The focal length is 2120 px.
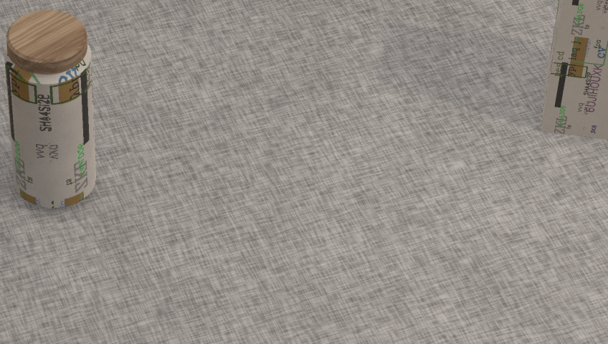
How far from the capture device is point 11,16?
5.755 ft

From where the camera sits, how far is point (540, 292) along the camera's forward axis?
1.56m

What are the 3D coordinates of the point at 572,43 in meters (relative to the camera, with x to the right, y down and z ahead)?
(0.204, -0.098, 1.614)

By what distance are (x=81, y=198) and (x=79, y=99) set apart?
0.10m

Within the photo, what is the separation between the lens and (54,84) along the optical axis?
1.50 metres

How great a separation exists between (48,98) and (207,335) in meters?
0.20

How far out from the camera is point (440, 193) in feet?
5.34

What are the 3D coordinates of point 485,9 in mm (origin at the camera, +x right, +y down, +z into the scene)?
(152, -137, 1785)

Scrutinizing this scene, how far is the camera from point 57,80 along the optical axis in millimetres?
1504

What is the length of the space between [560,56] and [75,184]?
0.38 m

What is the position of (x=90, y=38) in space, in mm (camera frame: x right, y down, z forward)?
(-175, -110, 1739)

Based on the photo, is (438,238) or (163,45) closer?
(438,238)

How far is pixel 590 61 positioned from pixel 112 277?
1.314 ft

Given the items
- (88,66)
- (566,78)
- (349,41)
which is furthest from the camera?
(349,41)

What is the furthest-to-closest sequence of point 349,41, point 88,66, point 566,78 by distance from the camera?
point 349,41
point 566,78
point 88,66

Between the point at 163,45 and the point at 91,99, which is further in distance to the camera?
the point at 163,45

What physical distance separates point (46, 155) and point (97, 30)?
0.723ft

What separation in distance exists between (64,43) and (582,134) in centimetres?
43.2

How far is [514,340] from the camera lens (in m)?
1.52

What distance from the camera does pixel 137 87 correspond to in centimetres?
169.9

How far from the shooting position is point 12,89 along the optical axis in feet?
4.99

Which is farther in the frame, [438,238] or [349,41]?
[349,41]

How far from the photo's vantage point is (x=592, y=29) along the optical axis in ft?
5.25
